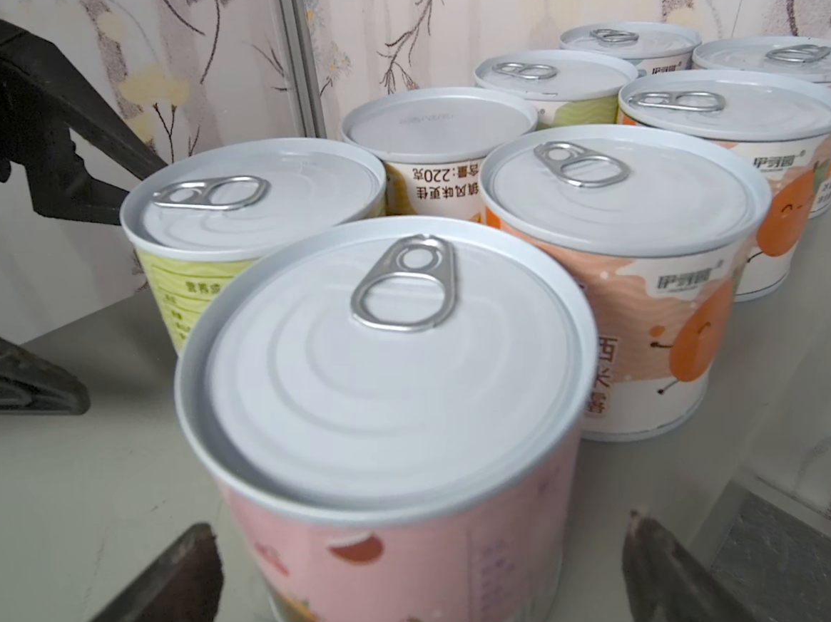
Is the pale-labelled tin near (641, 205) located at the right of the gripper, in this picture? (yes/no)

yes

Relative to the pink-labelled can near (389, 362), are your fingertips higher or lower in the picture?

lower

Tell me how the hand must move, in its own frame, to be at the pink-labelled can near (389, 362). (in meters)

left 0.004 m; up 0.035 m; forward 0.010 m

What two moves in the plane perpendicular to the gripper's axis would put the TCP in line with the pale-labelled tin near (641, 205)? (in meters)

right 0.060 m; up 0.046 m

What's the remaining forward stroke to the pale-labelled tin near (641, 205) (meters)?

approx. 0.059 m

